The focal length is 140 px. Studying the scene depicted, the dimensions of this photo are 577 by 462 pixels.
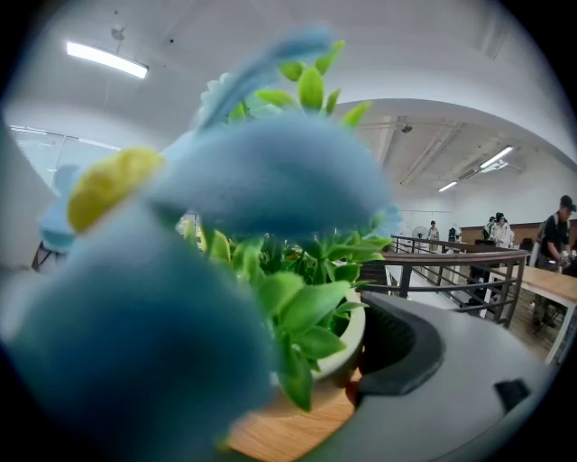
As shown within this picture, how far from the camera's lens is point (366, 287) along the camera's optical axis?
865 mm

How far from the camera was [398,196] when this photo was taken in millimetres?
5402

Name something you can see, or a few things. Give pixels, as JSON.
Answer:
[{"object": "flower", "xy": [307, 306]}]

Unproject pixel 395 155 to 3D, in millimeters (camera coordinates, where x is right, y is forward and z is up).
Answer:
(3491, 3422, 2329)

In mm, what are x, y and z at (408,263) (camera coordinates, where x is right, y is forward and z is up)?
(794, 703, -230)

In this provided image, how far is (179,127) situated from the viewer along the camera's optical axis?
2.090 meters

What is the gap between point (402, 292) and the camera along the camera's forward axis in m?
0.721

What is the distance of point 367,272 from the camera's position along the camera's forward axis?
15.255ft

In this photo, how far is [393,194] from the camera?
5507mm

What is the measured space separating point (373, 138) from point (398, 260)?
151.14 inches

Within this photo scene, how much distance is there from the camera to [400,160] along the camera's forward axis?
354.8 centimetres

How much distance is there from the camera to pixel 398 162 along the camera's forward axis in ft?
12.192
